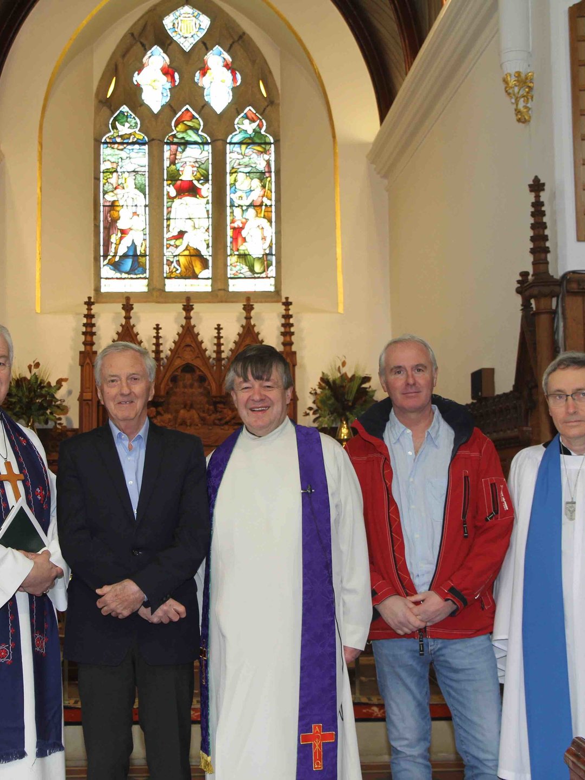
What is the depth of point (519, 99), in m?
6.211
